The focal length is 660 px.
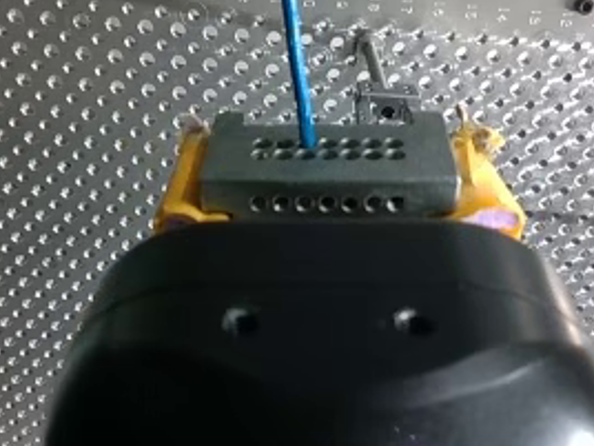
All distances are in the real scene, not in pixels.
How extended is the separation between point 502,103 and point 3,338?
426mm

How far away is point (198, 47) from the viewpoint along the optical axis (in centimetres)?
42.8

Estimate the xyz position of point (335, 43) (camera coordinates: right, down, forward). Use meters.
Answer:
(0.025, -0.114, 0.424)

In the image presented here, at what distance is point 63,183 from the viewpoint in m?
0.474

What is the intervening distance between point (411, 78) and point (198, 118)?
141 millimetres

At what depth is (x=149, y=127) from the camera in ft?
1.484

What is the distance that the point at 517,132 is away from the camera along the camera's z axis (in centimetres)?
45.2

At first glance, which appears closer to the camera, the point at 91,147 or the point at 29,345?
the point at 91,147

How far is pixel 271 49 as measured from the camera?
0.426m

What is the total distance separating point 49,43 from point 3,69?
37 mm

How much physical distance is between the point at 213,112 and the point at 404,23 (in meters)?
0.137

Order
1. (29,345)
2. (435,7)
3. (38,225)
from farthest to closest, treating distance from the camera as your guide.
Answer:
(29,345) > (38,225) > (435,7)

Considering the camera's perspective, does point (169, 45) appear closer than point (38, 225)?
Yes

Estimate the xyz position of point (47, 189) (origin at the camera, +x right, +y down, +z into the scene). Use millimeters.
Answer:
(-178, -24, 477)

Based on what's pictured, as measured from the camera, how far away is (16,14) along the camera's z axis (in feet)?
1.370

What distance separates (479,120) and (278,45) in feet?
0.473

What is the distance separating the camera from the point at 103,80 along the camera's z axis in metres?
0.437

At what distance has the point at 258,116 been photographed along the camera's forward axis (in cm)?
44.9

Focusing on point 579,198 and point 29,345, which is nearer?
point 579,198

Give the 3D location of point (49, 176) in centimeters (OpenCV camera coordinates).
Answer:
(-17.5, -3.3, 47.4)

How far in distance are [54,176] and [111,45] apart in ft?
0.357

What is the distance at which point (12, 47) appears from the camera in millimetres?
427

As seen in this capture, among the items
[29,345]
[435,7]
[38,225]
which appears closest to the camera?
[435,7]
